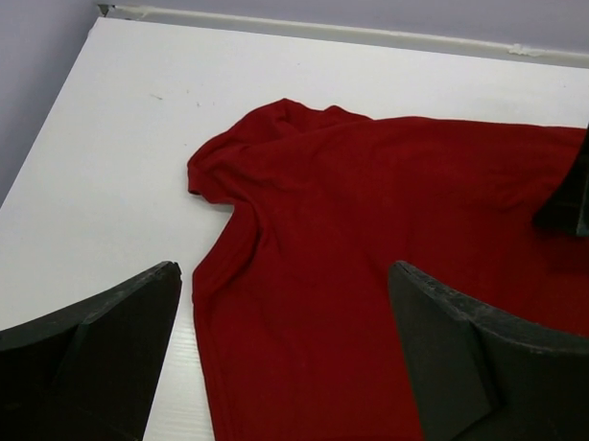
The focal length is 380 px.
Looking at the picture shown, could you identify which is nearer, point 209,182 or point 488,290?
point 488,290

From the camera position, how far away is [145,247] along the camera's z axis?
39.3 cm

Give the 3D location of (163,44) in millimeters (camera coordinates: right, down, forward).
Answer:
(-180, -241, 517)

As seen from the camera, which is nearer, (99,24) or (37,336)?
(37,336)

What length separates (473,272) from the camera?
14.63 inches

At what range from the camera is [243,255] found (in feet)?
1.235

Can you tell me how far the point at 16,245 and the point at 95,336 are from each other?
39.0 cm

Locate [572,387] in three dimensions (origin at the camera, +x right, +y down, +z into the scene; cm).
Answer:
(3.8, 2.3, 5.0)

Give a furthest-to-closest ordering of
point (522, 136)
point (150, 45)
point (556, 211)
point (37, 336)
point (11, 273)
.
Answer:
point (150, 45)
point (522, 136)
point (11, 273)
point (556, 211)
point (37, 336)

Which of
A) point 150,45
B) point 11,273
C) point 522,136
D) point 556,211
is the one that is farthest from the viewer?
point 150,45

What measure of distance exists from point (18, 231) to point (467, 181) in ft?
1.610

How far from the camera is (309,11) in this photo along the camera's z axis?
20.74 inches

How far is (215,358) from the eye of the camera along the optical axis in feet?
1.127

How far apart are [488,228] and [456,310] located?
34.2 centimetres

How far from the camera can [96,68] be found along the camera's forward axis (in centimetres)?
50.0

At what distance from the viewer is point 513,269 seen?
37.4 cm

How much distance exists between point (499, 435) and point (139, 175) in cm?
42.8

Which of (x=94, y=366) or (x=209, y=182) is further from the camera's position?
(x=209, y=182)

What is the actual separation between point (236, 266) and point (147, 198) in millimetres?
133

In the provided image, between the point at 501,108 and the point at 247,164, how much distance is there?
32.6 centimetres

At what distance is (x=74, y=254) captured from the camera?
15.34 inches

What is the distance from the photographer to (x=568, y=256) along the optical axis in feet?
1.243

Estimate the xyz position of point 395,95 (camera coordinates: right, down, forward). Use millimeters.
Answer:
(129, -159, 477)
